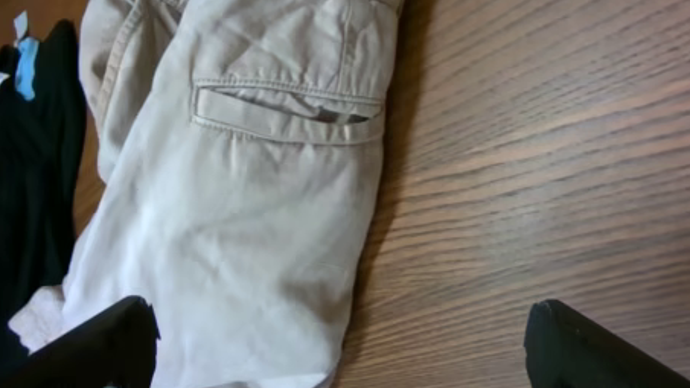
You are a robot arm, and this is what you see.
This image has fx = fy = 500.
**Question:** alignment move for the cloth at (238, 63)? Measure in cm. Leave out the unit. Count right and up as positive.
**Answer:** [-4.9, 0.9]

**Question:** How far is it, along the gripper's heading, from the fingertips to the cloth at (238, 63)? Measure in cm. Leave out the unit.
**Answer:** 15.7

